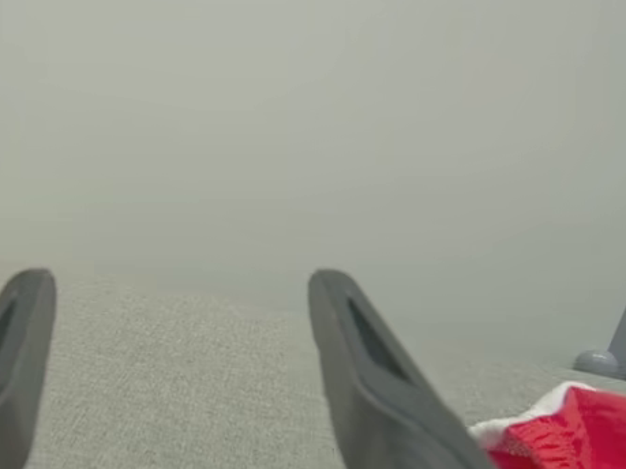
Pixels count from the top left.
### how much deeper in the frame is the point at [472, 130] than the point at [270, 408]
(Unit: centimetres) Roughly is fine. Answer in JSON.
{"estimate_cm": 34}

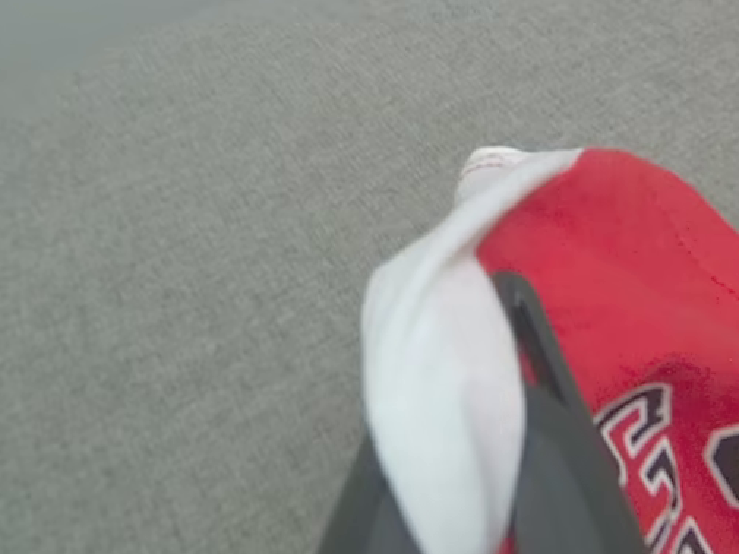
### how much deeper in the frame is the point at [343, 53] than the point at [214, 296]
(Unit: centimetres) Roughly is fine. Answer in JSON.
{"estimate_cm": 6}

